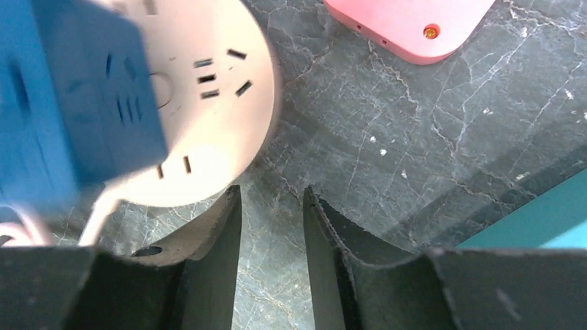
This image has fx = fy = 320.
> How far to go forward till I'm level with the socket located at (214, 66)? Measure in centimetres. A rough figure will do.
3
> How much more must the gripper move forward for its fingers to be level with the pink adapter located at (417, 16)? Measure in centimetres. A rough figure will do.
4
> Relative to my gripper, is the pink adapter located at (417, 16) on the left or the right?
right
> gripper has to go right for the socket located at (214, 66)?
no
